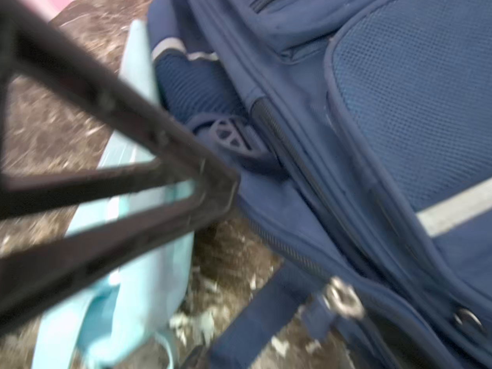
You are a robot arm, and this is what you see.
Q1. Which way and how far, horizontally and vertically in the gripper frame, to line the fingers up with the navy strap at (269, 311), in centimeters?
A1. Left 0.1 centimeters; down 4.7 centimeters.

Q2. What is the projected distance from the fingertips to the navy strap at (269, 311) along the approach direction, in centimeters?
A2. 5.2 centimeters.

